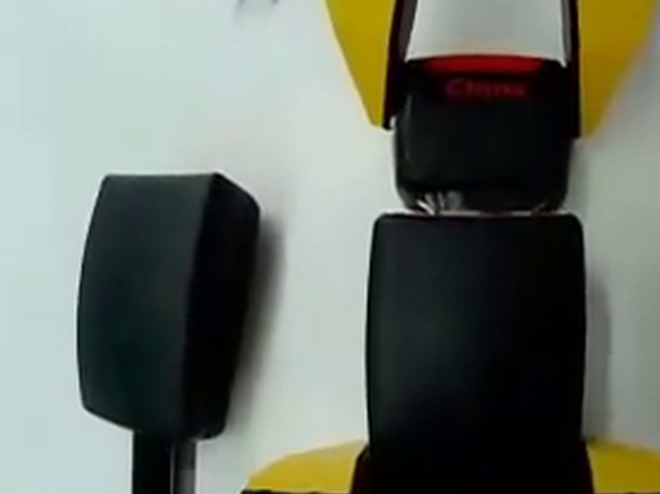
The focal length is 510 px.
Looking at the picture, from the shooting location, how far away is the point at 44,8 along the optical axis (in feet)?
0.852

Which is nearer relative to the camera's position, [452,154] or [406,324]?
[406,324]

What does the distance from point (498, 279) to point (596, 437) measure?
5.6 centimetres

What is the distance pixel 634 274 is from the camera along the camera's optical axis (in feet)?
0.402

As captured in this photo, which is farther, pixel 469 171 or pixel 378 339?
pixel 469 171

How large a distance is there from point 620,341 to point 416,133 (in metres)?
0.080

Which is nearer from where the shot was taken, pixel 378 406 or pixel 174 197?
pixel 378 406

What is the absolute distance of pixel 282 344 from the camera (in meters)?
0.147

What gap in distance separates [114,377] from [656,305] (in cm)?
15.2

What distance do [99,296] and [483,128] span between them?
117mm

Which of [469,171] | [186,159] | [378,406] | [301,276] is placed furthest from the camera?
[186,159]

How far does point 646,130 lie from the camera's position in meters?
0.134

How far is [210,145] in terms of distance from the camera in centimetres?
17.8

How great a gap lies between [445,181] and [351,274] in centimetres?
3.9

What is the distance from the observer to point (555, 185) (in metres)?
0.125

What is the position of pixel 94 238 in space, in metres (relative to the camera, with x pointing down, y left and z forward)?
(-0.001, 0.071, 0.141)

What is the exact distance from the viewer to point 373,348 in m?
0.108

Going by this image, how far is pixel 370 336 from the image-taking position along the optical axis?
4.31 inches

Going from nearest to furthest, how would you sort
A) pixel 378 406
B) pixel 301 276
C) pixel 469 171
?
1. pixel 378 406
2. pixel 469 171
3. pixel 301 276

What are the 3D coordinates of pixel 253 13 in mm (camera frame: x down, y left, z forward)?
(-96, 37, 197)

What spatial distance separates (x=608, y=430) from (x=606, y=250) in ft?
0.167

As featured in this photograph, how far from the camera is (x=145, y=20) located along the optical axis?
218 mm

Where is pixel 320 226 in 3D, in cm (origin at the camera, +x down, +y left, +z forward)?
(-0.6, 0.3, 15.5)
